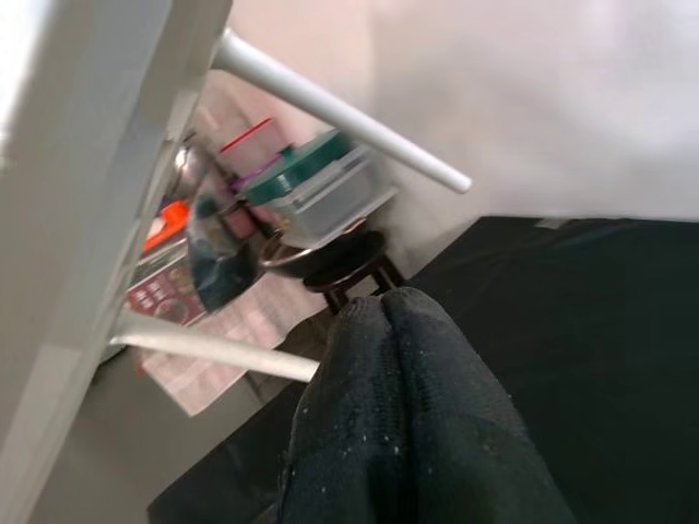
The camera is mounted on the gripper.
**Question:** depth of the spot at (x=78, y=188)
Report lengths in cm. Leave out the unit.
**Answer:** 9.0

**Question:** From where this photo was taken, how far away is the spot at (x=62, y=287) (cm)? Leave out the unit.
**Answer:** 10.1

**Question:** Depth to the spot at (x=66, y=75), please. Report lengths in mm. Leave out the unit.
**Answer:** 81

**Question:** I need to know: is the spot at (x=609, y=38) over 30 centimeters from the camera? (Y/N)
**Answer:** Y.

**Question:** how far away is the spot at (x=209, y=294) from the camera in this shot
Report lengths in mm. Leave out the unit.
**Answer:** 1294

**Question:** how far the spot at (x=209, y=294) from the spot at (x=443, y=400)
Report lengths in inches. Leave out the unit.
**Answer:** 51.5

